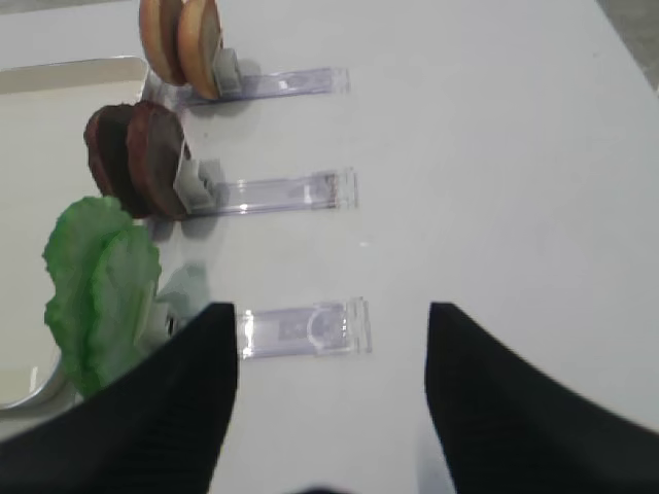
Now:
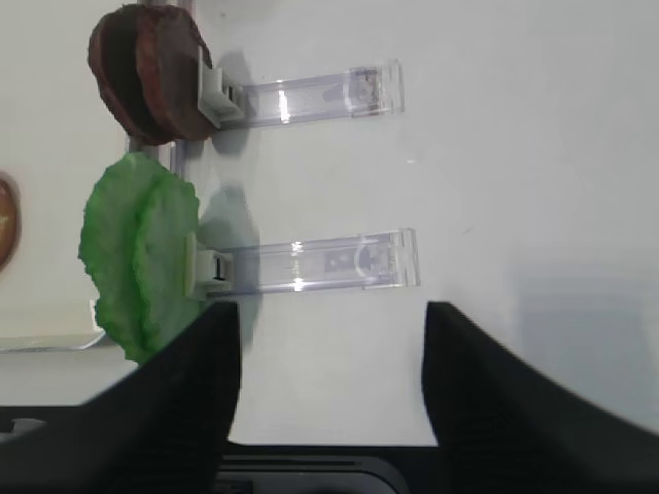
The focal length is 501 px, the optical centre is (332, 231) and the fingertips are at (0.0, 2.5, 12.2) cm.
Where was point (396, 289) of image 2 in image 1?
[348, 355]
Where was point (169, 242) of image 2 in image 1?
[128, 279]
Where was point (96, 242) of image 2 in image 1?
[63, 246]
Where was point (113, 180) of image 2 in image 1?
[89, 206]
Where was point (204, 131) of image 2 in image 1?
[177, 210]
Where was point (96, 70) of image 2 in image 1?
[89, 141]
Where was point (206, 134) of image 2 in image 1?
[178, 214]
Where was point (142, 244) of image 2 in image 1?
[104, 263]
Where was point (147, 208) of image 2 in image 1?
[115, 238]
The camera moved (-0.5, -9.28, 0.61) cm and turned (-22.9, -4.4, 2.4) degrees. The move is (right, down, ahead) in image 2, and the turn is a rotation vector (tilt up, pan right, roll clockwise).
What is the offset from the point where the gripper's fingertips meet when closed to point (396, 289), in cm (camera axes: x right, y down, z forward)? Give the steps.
Same point in image 1: (348, 355)
Lens distortion: small
Without the rotation = (348, 355) rotated by (22.9, 4.4, -2.4) degrees = (388, 150)
Parallax in y = 150 - 289 = -139 px
Pixels from centre = 150 - 231 = -81 px
Depth = (focal length * move down - pixels from centre * move ahead) / parallax = (501 * (-9.28) - (-81) * 0.61) / (-139) = (-4649.28 - (-49.41)) / (-139) = -4599.87 / (-139) = 33.1 cm
Right of the camera = (x - centre x) * depth / focal length = (396 - 332) * 33.1 / 501 = 4.2 cm
Down from the camera = (y - centre y) * depth / focal length = (289 - 231) * 33.1 / 501 = 3.8 cm
From the fingertips = (right, down, depth) - fingertips = (4.2, 3.8, 33.1) - (0.0, 2.5, 12.2) = (4.2, 1.3, 20.9) cm
If I closed now, would that point be between the fingertips? no
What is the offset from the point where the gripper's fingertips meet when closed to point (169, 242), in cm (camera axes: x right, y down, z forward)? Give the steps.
Same point in image 1: (128, 279)
Lens distortion: small
Without the rotation = (128, 279) rotated by (22.9, 4.4, -2.4) degrees = (163, 83)
Parallax in y = 83 - 242 = -159 px
Pixels from centre = 83 - 231 = -148 px
Depth = (focal length * move down - pixels from centre * move ahead) / parallax = (501 * (-9.28) - (-148) * 0.61) / (-159) = (-4649.28 - (-90.28)) / (-159) = -4559 / (-159) = 28.7 cm
Right of the camera = (x - centre x) * depth / focal length = (169 - 332) * 28.7 / 501 = -9.3 cm
Down from the camera = (y - centre y) * depth / focal length = (242 - 231) * 28.7 / 501 = 0.6 cm
From the fingertips = (right, down, depth) - fingertips = (-9.3, 0.6, 28.7) - (0.0, 2.5, 12.2) = (-9.3, -1.9, 16.5) cm
If I closed now, would that point be between the fingertips? no
